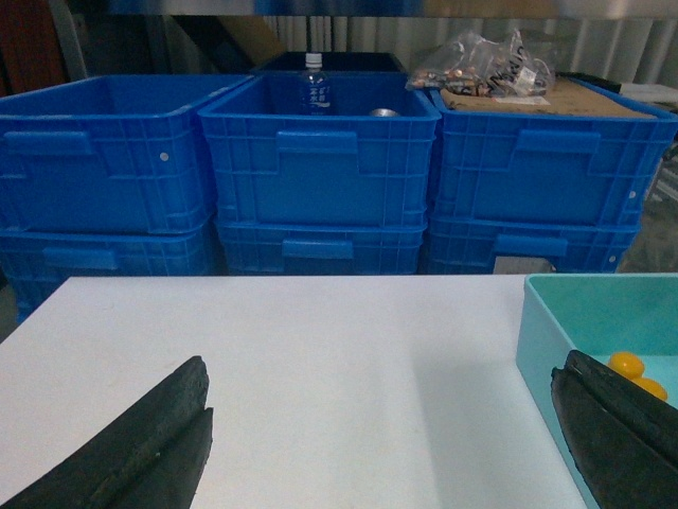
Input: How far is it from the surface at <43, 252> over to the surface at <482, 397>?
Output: 60.8 centimeters
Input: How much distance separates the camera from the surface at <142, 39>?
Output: 108.7 centimeters
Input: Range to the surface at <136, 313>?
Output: 52.7 centimeters
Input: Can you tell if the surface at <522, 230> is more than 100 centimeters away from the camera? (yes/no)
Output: no
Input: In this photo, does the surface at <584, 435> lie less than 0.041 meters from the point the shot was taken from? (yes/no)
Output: no
